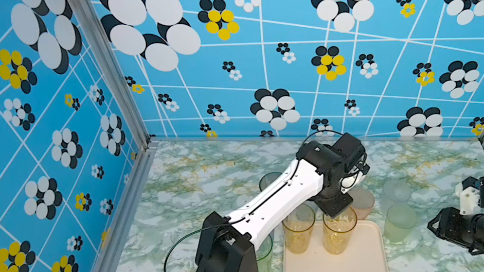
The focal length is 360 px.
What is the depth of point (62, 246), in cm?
87.1
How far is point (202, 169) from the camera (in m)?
1.15
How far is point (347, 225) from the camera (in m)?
0.93
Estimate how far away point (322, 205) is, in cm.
80.1
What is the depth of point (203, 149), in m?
1.21
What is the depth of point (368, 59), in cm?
104.4
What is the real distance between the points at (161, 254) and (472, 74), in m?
1.03
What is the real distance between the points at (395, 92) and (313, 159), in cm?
61.4
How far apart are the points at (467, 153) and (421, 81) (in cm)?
29.8
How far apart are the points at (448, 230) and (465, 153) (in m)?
0.55
